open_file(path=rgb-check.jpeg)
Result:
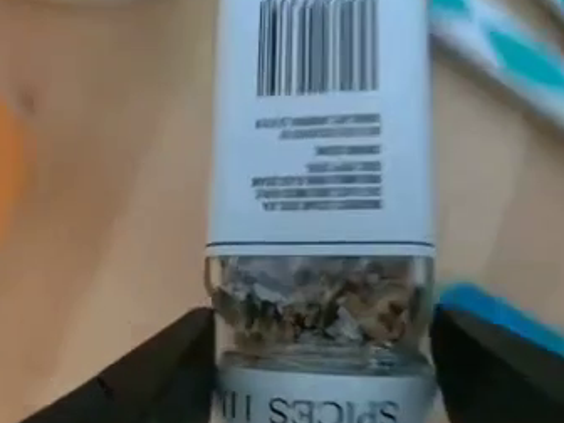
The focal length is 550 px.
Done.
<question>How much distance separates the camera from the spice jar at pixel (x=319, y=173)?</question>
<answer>9.3 centimetres.</answer>
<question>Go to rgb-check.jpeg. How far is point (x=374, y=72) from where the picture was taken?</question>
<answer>9.4 centimetres.</answer>
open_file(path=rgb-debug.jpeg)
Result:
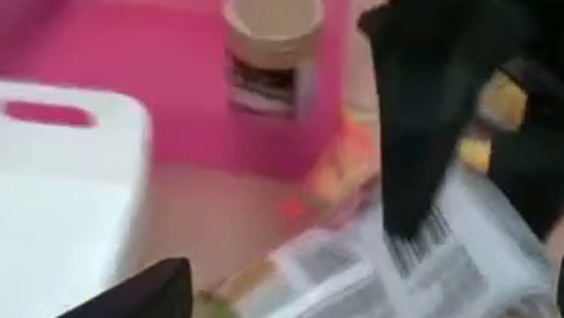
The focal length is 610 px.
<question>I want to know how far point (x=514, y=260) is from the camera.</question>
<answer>16.4 centimetres.</answer>
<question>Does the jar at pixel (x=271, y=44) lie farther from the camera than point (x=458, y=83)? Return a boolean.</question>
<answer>True</answer>
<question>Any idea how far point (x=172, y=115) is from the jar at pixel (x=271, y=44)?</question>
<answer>8.6 centimetres.</answer>
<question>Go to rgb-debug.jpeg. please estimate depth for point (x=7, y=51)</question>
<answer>46.1 centimetres.</answer>
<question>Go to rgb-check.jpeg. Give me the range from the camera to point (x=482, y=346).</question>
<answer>8.4 centimetres.</answer>
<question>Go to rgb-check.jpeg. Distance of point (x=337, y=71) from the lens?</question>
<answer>9.5 centimetres.</answer>
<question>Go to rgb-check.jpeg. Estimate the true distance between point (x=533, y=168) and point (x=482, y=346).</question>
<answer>5.0 centimetres.</answer>
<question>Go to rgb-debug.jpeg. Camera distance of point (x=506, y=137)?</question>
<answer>24.8 centimetres.</answer>
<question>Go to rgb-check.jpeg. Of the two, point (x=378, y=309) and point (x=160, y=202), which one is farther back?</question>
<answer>Point (x=160, y=202).</answer>
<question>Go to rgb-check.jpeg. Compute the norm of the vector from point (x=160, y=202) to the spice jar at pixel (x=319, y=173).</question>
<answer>4.4 centimetres.</answer>
